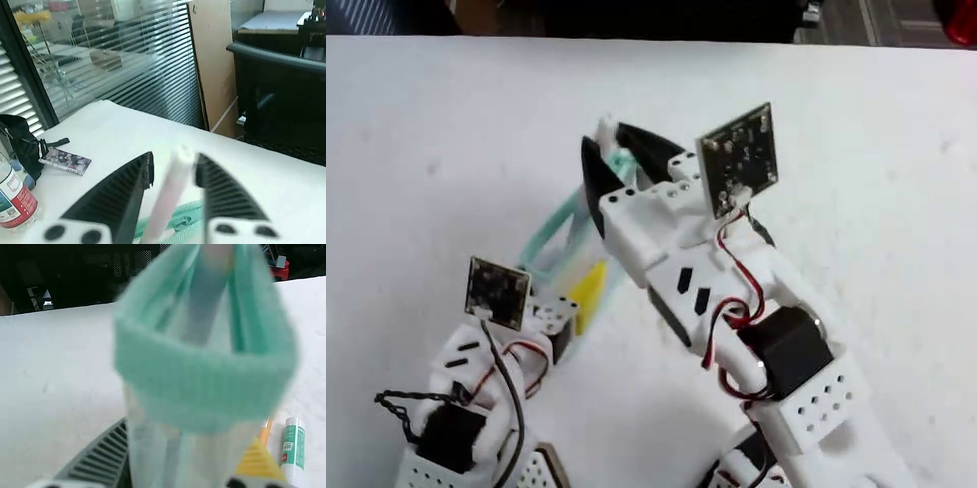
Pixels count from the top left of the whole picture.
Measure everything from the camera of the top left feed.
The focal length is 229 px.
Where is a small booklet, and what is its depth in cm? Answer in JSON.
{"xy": [65, 160], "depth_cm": 51.7}
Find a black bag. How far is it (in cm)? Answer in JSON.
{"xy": [20, 142], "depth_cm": 44.5}
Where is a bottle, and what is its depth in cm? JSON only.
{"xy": [12, 199], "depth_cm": 35.2}
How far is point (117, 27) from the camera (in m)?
0.776
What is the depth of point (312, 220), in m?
0.358
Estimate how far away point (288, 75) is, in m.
0.458
